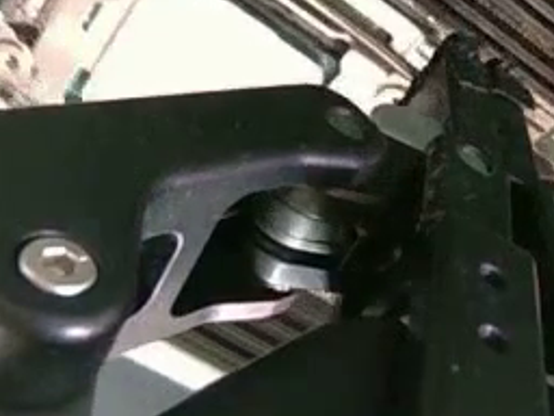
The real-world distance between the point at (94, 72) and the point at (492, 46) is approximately 83 millimeters.
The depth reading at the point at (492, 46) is 165 millimeters.
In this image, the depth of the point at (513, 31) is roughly 165 millimeters.
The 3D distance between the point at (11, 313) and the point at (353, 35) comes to 116 millimeters.
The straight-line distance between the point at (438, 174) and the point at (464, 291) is 28 millimeters.
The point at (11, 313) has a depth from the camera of 69 millimeters.
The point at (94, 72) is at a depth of 186 millimeters.
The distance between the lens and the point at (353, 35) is 171 millimeters.
